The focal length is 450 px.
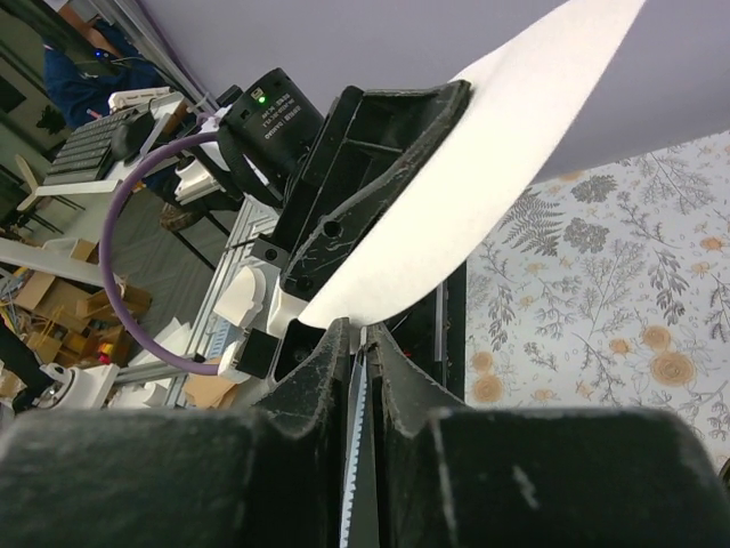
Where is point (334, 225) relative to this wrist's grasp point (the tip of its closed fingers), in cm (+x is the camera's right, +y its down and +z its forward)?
(-1.0, -3.9, 4.5)

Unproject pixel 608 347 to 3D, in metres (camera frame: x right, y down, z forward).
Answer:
(0.290, 0.085, 0.524)

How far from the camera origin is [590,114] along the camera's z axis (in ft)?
2.272

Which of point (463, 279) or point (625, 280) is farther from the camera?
point (463, 279)

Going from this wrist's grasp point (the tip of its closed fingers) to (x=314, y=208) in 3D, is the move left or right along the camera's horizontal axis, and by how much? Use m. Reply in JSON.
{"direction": "left", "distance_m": 0.021}

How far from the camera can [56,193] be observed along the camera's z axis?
76.4 cm

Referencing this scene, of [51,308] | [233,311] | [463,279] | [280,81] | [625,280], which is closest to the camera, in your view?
[280,81]

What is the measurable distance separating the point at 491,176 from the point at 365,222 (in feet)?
0.248

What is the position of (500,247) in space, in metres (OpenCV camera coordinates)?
(0.214, -0.044, 0.696)

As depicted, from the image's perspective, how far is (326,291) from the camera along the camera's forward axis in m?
0.162

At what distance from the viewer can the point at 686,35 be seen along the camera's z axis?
0.590 m

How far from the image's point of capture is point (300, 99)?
0.933ft

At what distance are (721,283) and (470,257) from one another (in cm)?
31.8

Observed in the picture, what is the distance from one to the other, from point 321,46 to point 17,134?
3.883 meters

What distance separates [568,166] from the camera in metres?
0.771

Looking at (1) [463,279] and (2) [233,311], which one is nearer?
(1) [463,279]

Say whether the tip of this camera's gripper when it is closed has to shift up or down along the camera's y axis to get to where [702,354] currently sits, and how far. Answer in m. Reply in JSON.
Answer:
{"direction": "down", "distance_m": 0.066}

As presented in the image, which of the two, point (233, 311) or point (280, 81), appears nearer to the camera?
point (280, 81)

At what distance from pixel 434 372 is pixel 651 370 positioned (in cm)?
25.8

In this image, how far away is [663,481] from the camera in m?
0.031

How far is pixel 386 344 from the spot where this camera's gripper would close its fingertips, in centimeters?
3.4

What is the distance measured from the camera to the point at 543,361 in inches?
21.81

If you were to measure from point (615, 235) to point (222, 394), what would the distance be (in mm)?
668

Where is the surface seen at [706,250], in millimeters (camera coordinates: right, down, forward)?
(414, -30, 533)

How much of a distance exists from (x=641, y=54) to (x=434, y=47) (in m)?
0.286

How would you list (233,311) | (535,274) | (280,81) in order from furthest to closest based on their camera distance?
(233,311), (535,274), (280,81)

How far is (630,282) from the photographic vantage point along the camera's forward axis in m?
0.557
